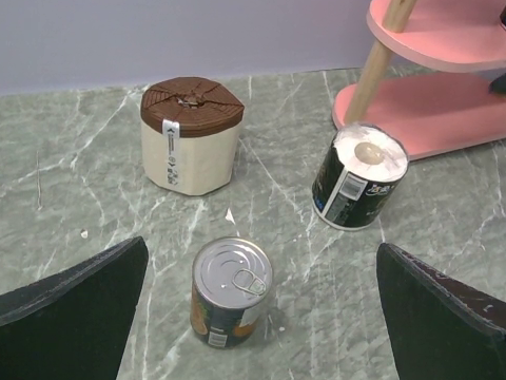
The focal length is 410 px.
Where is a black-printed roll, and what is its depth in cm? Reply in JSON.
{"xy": [365, 165], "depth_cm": 49.8}
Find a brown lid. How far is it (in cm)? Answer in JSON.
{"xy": [198, 103], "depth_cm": 49.5}
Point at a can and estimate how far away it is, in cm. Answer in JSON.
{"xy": [231, 268], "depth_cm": 37.7}
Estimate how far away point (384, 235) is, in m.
0.572
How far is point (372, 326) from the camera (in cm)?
48.6
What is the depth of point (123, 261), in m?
0.131
